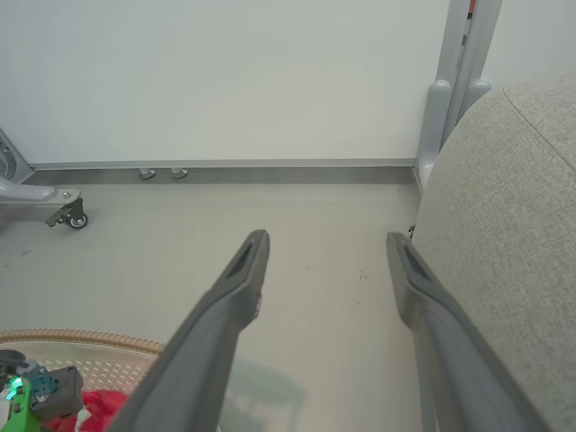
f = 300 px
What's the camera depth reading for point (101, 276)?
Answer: Roughly 551 mm from the viewpoint.
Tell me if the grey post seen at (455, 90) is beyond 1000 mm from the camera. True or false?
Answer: False.
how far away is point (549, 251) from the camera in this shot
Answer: 132 mm.
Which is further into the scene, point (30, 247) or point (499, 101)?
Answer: I'd go with point (30, 247).
